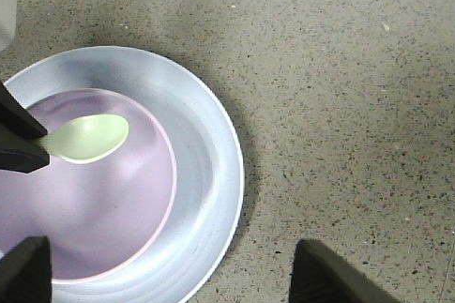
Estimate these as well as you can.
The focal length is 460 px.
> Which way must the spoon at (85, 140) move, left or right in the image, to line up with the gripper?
right
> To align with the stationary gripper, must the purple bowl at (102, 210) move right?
yes
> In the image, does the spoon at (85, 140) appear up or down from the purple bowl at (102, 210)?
up
